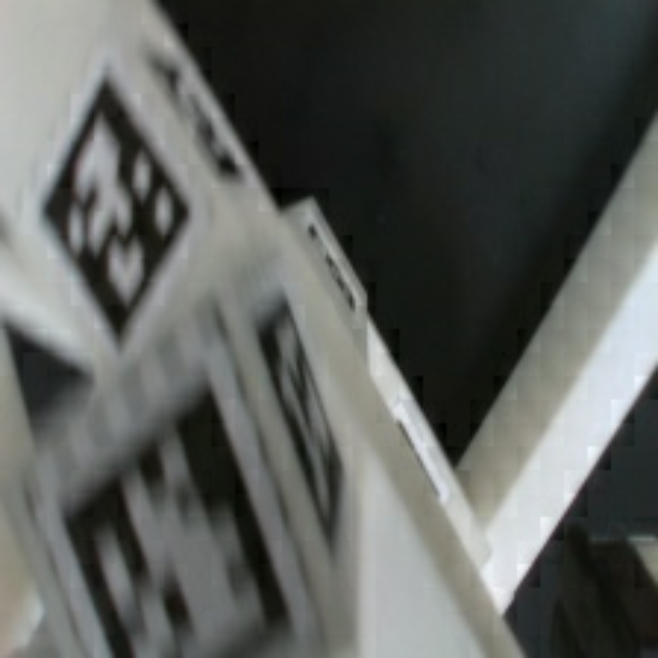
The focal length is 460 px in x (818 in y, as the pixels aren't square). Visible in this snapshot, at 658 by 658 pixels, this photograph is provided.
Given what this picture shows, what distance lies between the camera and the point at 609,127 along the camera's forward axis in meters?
0.179

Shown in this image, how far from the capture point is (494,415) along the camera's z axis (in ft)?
0.621

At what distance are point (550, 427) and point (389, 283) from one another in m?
0.065

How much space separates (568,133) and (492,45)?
3.6 cm

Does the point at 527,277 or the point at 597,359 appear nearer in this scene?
the point at 597,359

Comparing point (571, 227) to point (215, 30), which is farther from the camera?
point (571, 227)

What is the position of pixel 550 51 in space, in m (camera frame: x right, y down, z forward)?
(0.080, -0.057, 0.173)

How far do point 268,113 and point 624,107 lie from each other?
0.135 meters

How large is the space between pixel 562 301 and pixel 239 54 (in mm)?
133

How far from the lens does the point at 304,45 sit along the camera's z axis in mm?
166

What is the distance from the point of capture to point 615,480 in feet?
0.682

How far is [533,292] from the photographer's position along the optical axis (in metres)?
0.188

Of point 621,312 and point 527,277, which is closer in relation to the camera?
point 621,312

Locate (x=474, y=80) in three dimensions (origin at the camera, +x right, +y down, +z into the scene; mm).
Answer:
(52, -51, 172)

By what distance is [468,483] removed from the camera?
0.614 ft

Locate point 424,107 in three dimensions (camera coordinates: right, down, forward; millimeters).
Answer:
(34, -45, 172)

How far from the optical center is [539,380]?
0.177 metres

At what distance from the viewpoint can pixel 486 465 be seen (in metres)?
0.183

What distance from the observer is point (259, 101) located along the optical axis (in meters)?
0.168

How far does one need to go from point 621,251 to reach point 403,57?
0.087 meters
